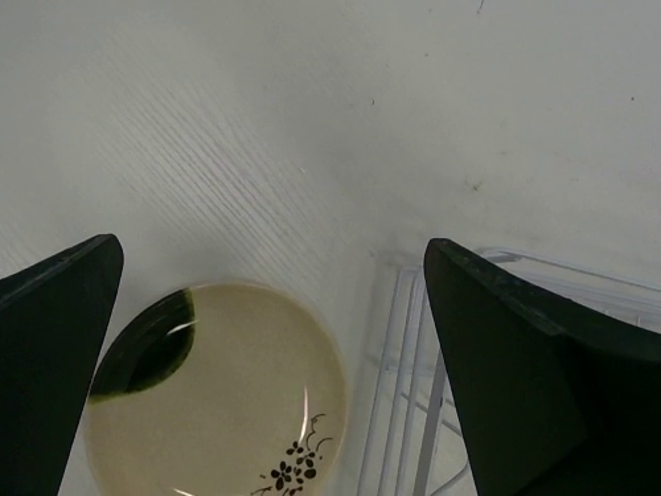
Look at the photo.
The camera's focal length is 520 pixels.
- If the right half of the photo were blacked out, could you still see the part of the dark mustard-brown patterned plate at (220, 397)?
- yes
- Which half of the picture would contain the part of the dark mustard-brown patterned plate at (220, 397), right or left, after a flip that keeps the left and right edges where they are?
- left
